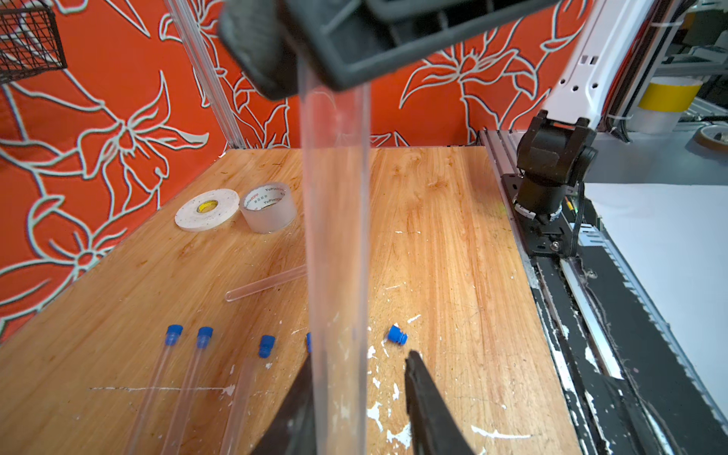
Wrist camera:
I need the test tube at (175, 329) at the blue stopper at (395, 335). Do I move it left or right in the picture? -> right
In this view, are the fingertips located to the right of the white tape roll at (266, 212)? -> yes
